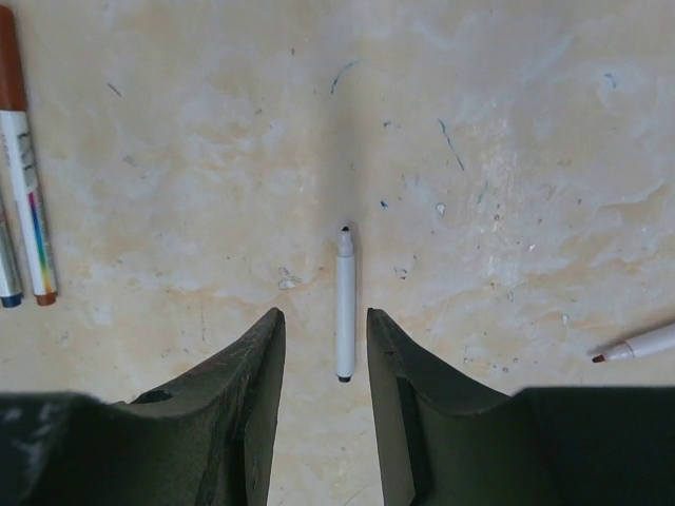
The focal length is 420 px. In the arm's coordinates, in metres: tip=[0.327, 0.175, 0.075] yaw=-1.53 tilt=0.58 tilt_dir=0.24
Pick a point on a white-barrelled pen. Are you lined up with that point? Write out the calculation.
White-barrelled pen: pixel (345, 266)
Spot straight below the gripper: (342, 263)
Offset right in the picture ≈ 0.002 m
Offset up in the picture ≈ -0.001 m
Picture right, in the arm's axes = (cos(yaw), sin(yaw)) = (cos(-1.53), sin(-1.53)) = (0.041, -0.999)
Picture up, in the arm's axes = (-sin(yaw), cos(yaw)) = (0.999, 0.041)
Move = offset right × picture right + offset up × picture up = 0.002 × (0.041, -0.999) + (-0.001) × (0.999, 0.041) = (-0.001, -0.002) m
New position = tip + move = (0.327, 0.175) + (-0.001, -0.002) = (0.326, 0.173) m
Length of the move = √((-0.001)² + (-0.002)²) = 0.002 m
Lined up (within 0.02 m)? 0.002 < 0.02, so yes
